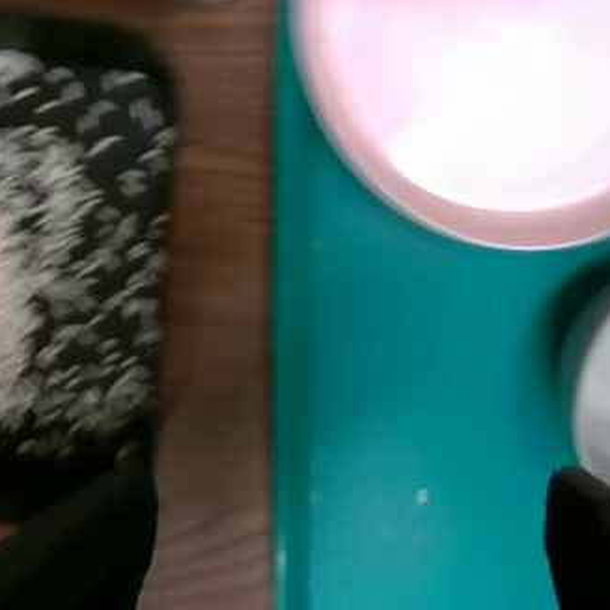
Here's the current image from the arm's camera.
The remaining forward travel before the fingers are even with the teal tray at [420, 416] is fifteen centimetres.
